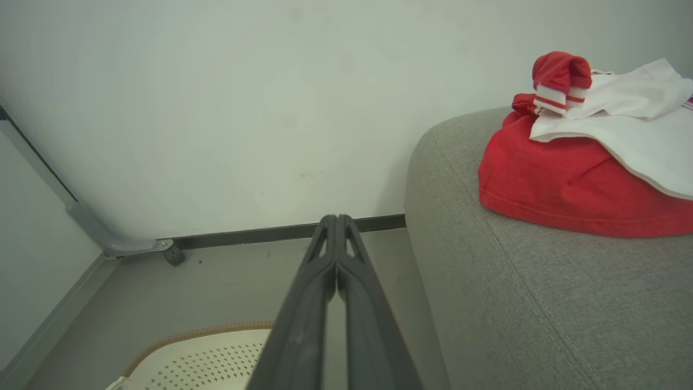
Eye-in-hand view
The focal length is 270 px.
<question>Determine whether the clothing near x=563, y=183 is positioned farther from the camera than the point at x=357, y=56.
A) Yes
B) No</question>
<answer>B) No</answer>
